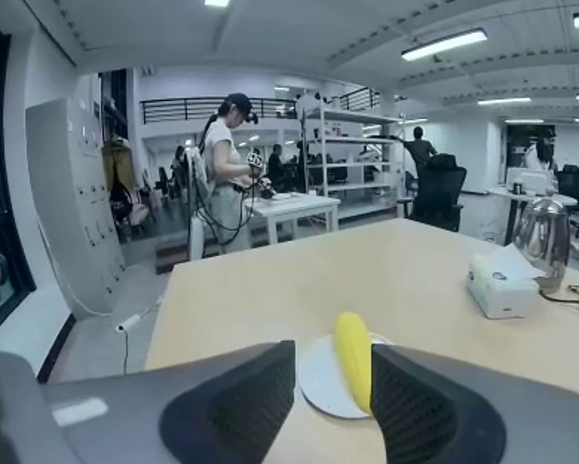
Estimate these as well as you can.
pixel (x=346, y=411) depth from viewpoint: 20.7 centimeters
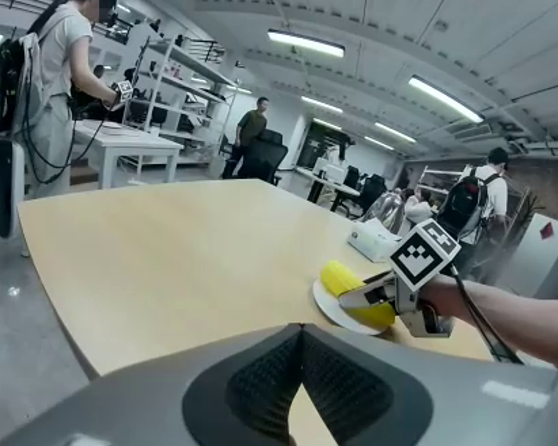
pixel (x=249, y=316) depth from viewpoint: 25.7 centimeters
